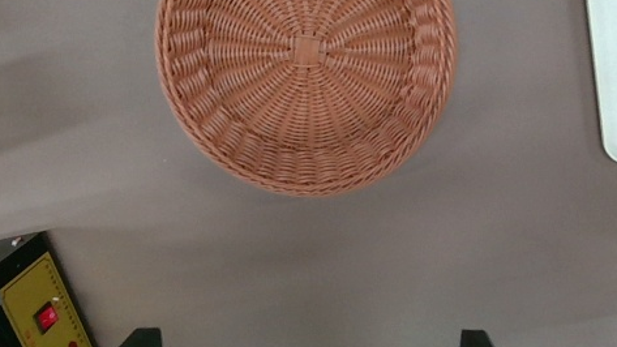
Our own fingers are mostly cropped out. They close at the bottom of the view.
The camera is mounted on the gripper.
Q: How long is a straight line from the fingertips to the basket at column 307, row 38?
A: The gap between the jaw tips and the basket at column 307, row 38 is about 41.5 centimeters.
